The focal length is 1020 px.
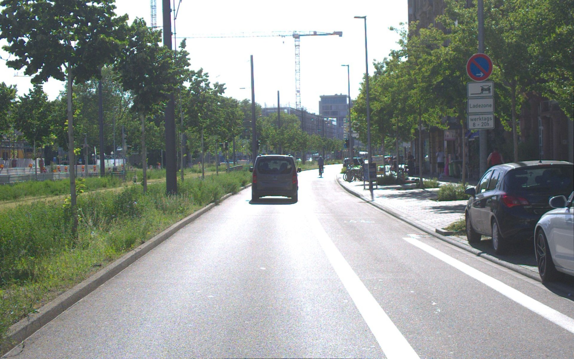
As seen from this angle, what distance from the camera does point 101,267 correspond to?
13.6 metres

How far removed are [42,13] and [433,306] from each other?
31.7 feet

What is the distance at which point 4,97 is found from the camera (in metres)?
47.1

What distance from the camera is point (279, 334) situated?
8.98m

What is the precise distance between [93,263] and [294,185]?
24.9m

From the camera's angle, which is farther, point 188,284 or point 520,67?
point 520,67

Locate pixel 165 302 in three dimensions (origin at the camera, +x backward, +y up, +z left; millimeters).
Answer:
(-10977, -1350, 1284)

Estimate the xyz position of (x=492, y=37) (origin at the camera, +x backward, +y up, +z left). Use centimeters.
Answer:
(-2787, 375, -564)

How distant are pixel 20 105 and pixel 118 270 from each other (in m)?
35.7

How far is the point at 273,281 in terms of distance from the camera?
13.1 m

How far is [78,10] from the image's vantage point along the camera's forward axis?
16915 millimetres

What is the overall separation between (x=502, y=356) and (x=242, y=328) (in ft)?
8.14

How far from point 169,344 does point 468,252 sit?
9812 millimetres

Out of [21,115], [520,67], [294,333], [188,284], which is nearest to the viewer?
[294,333]

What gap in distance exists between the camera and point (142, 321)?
966 centimetres

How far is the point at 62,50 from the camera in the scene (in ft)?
56.5

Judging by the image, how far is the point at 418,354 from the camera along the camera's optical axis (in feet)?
26.7

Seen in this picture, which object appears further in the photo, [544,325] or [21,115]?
[21,115]

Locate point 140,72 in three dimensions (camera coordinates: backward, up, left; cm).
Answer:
(-2649, 266, 372)

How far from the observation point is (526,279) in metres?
13.4

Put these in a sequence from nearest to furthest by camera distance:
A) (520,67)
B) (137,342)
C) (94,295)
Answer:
(137,342)
(94,295)
(520,67)

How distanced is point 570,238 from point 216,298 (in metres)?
4.18

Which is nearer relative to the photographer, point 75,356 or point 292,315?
point 75,356
